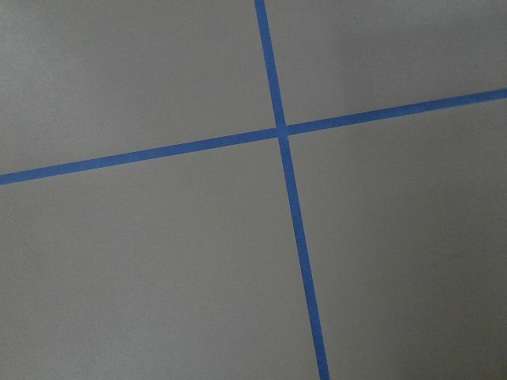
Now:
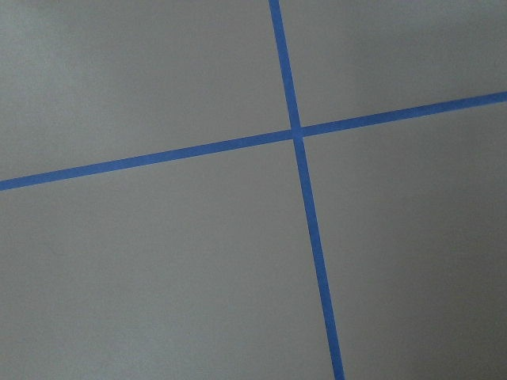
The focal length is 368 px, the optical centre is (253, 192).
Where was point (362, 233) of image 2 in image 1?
[346, 231]
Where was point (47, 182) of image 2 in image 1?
[26, 180]
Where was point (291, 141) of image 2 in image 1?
[276, 139]
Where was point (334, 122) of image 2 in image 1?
[319, 121]
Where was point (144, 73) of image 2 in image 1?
[127, 69]
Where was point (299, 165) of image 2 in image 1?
[283, 164]
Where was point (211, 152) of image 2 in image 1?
[196, 150]
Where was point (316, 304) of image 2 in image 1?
[301, 303]
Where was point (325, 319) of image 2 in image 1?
[310, 317]
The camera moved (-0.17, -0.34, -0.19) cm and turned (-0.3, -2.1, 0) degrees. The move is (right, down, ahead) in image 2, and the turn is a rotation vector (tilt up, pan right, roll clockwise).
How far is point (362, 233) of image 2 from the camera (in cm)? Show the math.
Same point in image 1: (346, 231)
Lens distortion: small
Corrected for the turn = (346, 231) rotated by (0.3, 2.1, 0) degrees = (360, 229)
Shift in y = 229 - 233 = -4 px, too small to triangulate
Depth ≈ 37.1 cm
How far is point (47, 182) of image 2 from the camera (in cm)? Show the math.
Same point in image 1: (26, 180)
Lens distortion: small
Corrected for the turn = (26, 180) rotated by (0.3, 2.1, 0) degrees = (44, 178)
Shift in y = 178 - 182 = -4 px, too small to triangulate
Depth ≈ 38.3 cm
